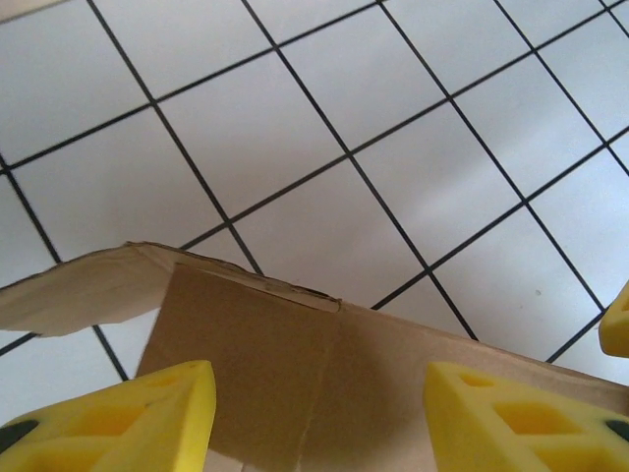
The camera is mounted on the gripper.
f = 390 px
Q1. the 3d offset from hand to the paper box @ (323, 344) in hand frame
(Unit: inches)
A1. right 0.1 inches, then up 0.1 inches, then forward 0.4 inches

